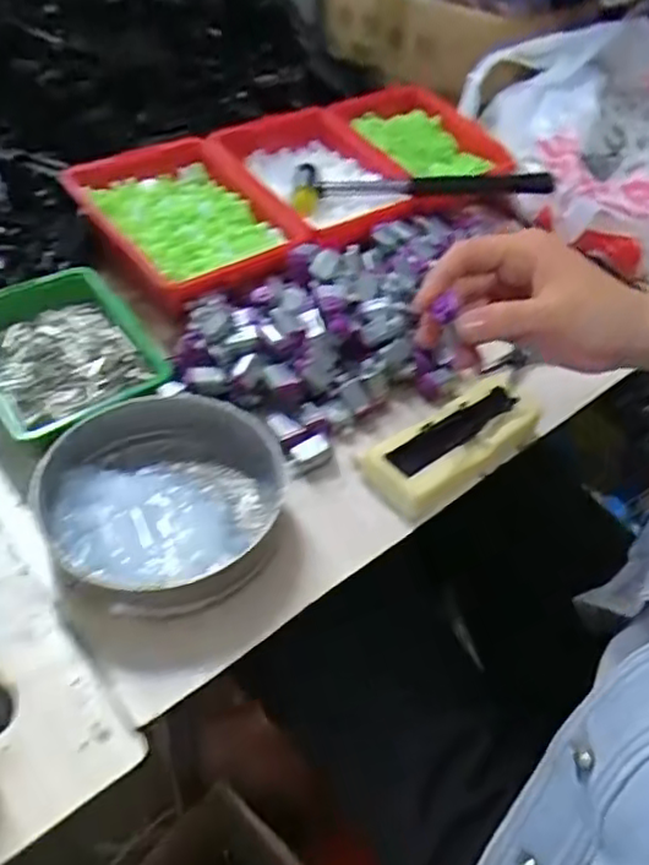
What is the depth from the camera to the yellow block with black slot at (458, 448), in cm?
47.7
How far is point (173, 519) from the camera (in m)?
0.403
